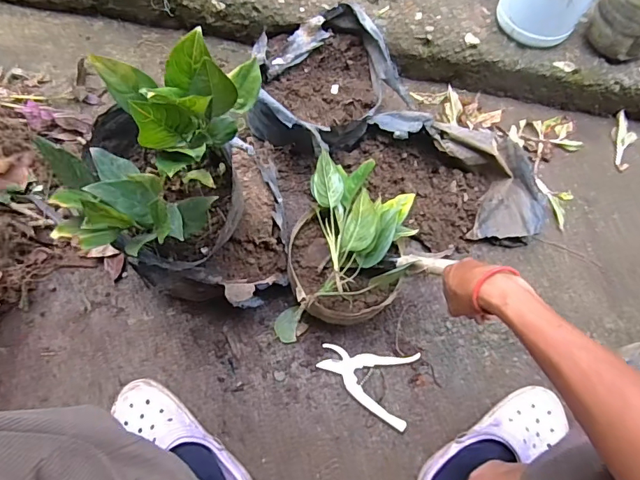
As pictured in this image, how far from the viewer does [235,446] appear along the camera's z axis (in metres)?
0.706

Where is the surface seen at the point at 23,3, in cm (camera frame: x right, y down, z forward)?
(-66.2, -53.1, 95.8)

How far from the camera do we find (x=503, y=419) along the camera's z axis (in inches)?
27.16

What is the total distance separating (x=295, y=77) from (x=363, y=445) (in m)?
0.621

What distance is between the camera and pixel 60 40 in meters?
0.942

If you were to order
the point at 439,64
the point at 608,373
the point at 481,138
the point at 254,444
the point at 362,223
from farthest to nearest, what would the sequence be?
the point at 439,64
the point at 481,138
the point at 254,444
the point at 362,223
the point at 608,373

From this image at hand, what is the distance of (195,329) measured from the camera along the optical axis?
757mm

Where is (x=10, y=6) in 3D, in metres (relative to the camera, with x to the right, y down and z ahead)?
(-0.700, -0.529, 0.970)

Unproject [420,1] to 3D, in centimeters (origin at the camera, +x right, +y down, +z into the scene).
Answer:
(21.1, -50.0, 89.5)

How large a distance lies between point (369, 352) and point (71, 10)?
38.18 inches

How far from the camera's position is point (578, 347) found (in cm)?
38.1

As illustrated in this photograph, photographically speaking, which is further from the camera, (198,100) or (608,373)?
(198,100)

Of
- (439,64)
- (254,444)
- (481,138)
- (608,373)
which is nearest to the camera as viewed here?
(608,373)

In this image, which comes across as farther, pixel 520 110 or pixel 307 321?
pixel 520 110

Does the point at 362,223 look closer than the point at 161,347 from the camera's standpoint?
Yes

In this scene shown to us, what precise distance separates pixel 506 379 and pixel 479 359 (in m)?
0.050

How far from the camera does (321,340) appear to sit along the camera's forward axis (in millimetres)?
761

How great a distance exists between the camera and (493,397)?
2.473 ft

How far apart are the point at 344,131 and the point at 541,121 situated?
1.460 feet

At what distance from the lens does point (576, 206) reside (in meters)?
0.884

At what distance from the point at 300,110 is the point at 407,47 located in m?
0.276

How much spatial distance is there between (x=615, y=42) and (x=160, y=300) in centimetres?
95.1

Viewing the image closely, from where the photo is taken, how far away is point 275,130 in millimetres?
851
